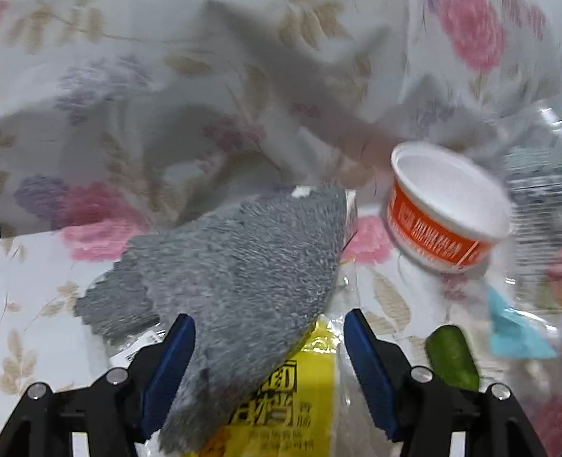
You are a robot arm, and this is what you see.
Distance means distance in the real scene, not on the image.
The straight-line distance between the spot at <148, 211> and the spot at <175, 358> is 19.6 cm.
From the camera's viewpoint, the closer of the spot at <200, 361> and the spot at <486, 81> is the spot at <200, 361>.
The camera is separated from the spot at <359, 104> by 23.7 cm.
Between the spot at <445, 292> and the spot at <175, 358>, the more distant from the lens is the spot at <445, 292>.
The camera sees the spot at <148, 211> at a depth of 25.2 cm.
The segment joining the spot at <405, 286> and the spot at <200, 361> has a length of 18.5 cm.
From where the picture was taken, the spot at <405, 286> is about 23.7 cm away.
